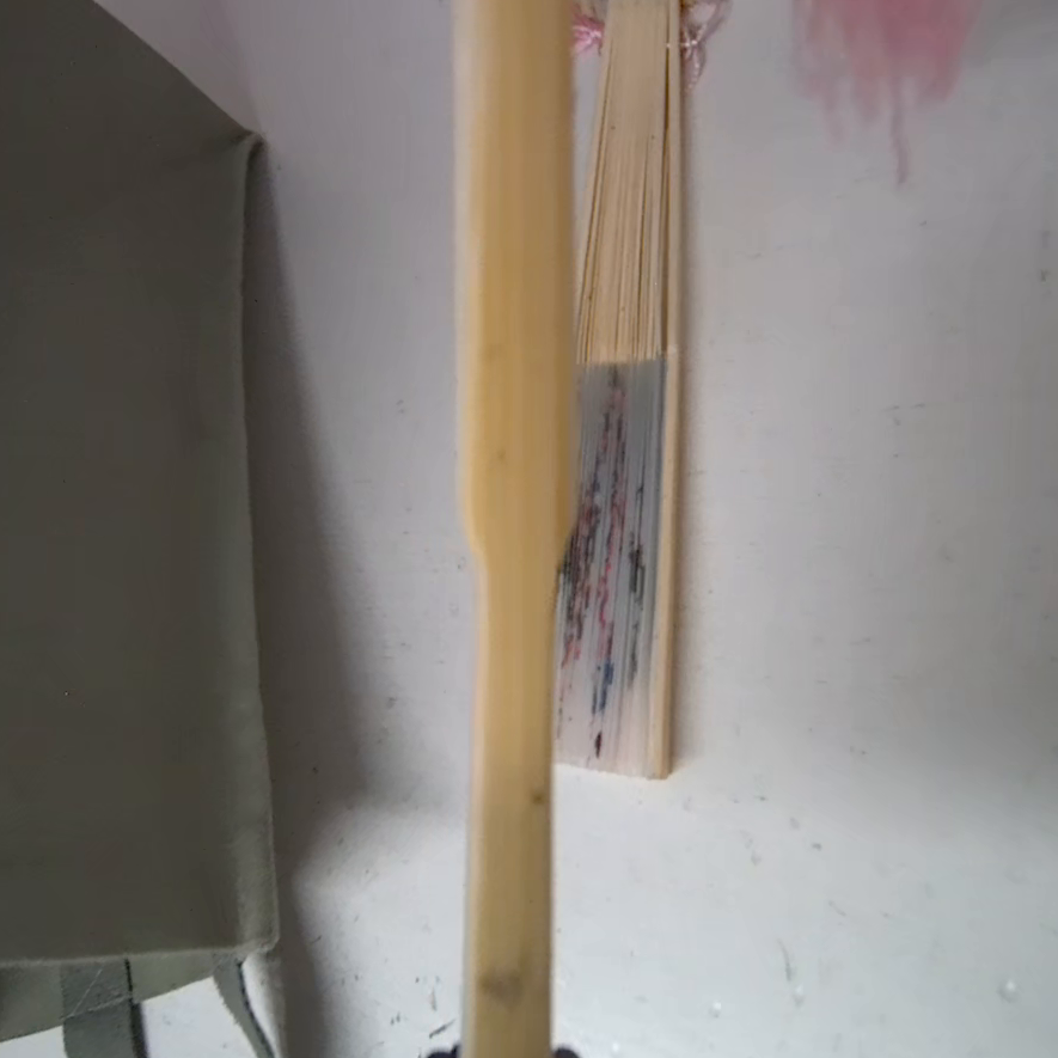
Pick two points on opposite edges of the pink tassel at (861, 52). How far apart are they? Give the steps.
True size ≈ 3.9 cm
Edge pixels: (800, 52), (961, 52)
Apparent size = 961 − 800 = 161 px
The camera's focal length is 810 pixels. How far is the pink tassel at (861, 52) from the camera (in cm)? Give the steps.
Distance = focal length × true size / apparent size = 810 × 3.9 / 161 = 19.6 cm
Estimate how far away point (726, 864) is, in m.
0.20
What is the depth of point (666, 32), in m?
0.23
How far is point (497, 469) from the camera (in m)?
0.07
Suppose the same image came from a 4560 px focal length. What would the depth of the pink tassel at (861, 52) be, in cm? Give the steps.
Distance = focal length × true size / apparent size = 4560 × 3.9 / 161 = 110.5 cm
